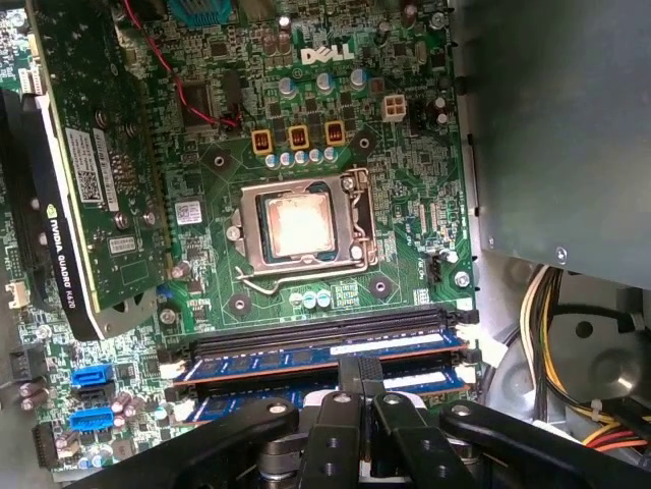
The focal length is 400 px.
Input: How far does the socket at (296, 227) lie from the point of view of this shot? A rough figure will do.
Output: 20 centimetres
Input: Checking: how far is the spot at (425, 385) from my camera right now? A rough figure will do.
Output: 19 centimetres
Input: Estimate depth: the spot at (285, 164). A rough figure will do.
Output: 20 centimetres
